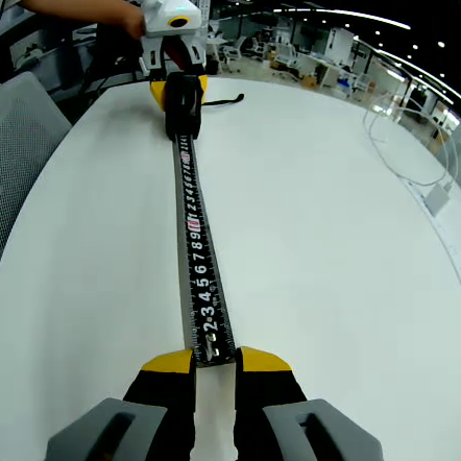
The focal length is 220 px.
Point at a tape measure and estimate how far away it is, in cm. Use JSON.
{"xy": [203, 299], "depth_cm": 13.9}
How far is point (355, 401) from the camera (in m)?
0.107
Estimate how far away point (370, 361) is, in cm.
12.5
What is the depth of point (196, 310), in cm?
13.0
